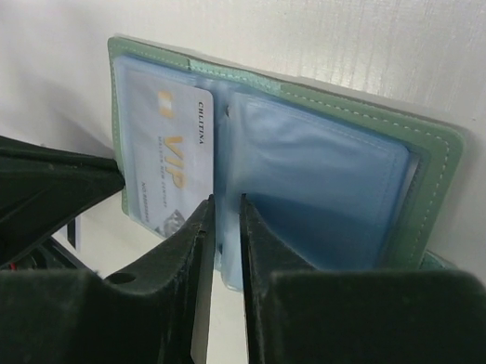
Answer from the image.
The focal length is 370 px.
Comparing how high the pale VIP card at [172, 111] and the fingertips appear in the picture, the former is higher.
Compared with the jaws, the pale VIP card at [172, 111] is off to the left.
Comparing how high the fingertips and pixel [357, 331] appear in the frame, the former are higher.
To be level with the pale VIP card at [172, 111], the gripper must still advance 3.4 centimetres.
